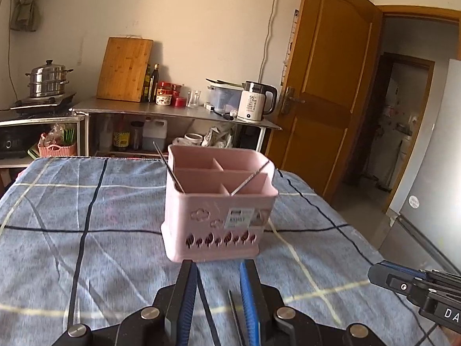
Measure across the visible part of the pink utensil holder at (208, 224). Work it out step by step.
True size ≈ 17.1 cm
Edge pixels: (216, 260), (223, 149)
Size in the image = √((223 − 216)² + (260 − 149)²) = 111 px
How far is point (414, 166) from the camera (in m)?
2.09
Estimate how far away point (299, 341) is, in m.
0.06
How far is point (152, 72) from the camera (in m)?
1.42
